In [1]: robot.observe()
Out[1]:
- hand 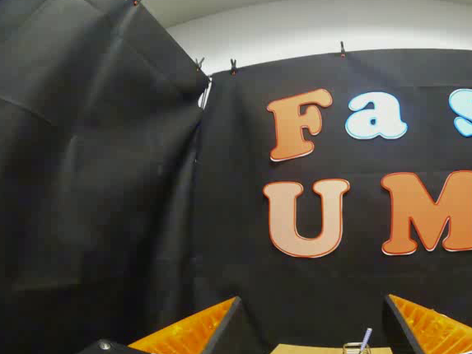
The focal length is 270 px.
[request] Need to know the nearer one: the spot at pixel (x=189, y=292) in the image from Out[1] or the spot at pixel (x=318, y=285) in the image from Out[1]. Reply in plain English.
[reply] When the spot at pixel (x=189, y=292) in the image from Out[1] and the spot at pixel (x=318, y=285) in the image from Out[1] are compared by distance to the camera, the closer is the spot at pixel (x=318, y=285) in the image from Out[1].
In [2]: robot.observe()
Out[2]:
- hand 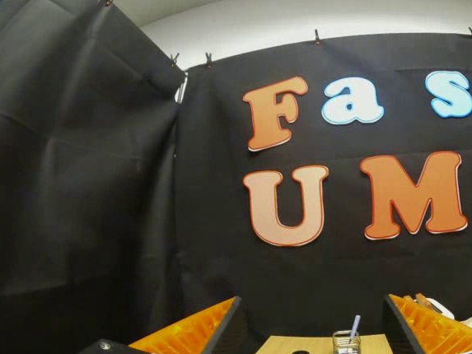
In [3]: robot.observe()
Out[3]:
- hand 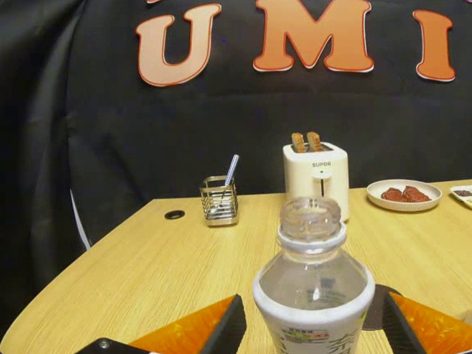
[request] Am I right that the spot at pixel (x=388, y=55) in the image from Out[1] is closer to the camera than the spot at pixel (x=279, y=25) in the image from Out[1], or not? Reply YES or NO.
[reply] YES
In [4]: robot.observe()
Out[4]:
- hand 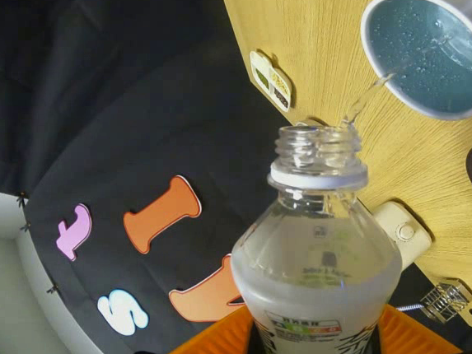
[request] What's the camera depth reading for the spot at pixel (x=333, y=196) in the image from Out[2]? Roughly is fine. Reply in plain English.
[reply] The z-distance from the camera to the spot at pixel (x=333, y=196) in the image from Out[2] is 0.86 meters.
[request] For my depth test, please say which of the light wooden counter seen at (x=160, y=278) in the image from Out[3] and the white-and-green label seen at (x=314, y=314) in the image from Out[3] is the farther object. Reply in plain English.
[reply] Of the light wooden counter seen at (x=160, y=278) in the image from Out[3] and the white-and-green label seen at (x=314, y=314) in the image from Out[3], the one sitting further away is the light wooden counter.
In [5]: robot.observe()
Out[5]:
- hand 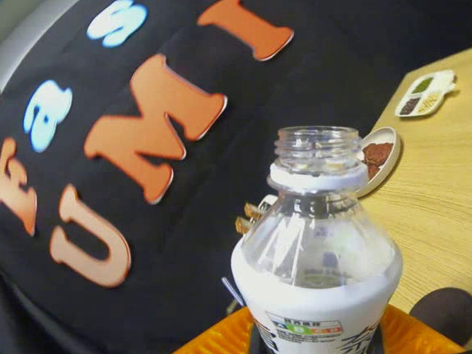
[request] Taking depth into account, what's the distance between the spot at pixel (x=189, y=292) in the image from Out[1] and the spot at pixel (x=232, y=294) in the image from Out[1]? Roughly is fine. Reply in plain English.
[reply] Measured in 3D, the distance from the spot at pixel (x=189, y=292) in the image from Out[1] to the spot at pixel (x=232, y=294) in the image from Out[1] is 0.18 meters.
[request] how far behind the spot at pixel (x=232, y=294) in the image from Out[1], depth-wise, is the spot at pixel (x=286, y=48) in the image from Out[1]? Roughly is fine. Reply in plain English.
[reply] The depth of the spot at pixel (x=286, y=48) in the image from Out[1] exceeds that of the spot at pixel (x=232, y=294) in the image from Out[1] by 0.67 meters.
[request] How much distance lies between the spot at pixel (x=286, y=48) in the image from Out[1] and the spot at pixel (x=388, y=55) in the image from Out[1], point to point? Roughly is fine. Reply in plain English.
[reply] As the crow flies, the spot at pixel (x=286, y=48) in the image from Out[1] to the spot at pixel (x=388, y=55) in the image from Out[1] is 0.76 meters.
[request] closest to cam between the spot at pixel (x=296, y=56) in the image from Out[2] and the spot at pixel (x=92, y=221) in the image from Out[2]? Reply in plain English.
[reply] Between the spot at pixel (x=296, y=56) in the image from Out[2] and the spot at pixel (x=92, y=221) in the image from Out[2], the one more in the foreground is the spot at pixel (x=92, y=221) in the image from Out[2].
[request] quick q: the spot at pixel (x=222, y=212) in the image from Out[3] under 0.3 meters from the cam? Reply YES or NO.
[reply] NO
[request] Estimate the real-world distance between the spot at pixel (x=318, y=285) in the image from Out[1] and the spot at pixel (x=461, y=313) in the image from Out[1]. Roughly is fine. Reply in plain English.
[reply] The spot at pixel (x=318, y=285) in the image from Out[1] and the spot at pixel (x=461, y=313) in the image from Out[1] are 0.52 meters apart.
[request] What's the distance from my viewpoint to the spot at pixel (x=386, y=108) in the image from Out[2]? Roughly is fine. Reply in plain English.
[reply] From where the picture was taken, the spot at pixel (x=386, y=108) in the image from Out[2] is about 0.87 meters away.
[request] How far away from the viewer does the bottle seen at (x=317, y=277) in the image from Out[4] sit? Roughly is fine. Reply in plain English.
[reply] The distance between the lens and the bottle seen at (x=317, y=277) in the image from Out[4] is 0.07 meters.
